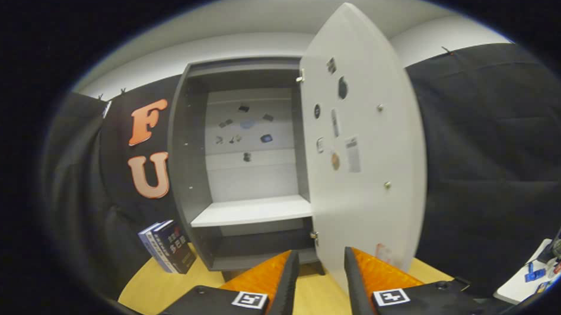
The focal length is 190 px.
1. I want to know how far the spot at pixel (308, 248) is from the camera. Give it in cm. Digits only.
62.3
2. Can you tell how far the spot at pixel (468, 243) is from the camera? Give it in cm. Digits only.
58.2
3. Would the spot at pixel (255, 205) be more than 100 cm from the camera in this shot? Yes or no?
no
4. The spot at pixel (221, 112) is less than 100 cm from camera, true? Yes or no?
yes
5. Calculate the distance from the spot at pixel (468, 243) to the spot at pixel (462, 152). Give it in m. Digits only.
0.606
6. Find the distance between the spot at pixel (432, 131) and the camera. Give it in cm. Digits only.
89.2
